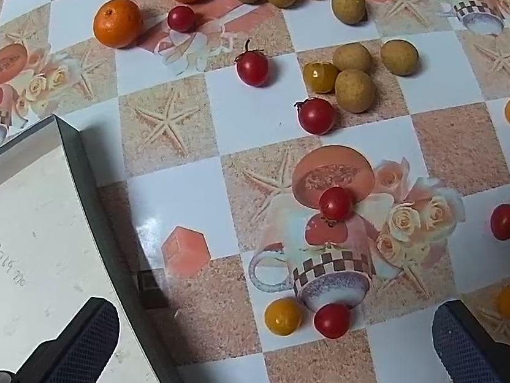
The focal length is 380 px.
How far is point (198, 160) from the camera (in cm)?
24.2
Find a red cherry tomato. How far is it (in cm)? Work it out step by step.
Position in the image: (315, 115)
Opposite edges: (298, 116), (336, 116)
Apparent size = 336 - 298 = 38 px
Real size ≈ 2.4 cm
Depth = focal length × real size / apparent size = 380 × 2.4 / 38 = 24.0 cm
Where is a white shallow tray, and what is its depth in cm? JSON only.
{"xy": [16, 245], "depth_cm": 23.0}
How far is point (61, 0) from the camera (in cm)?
27.4
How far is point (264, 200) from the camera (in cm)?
23.6
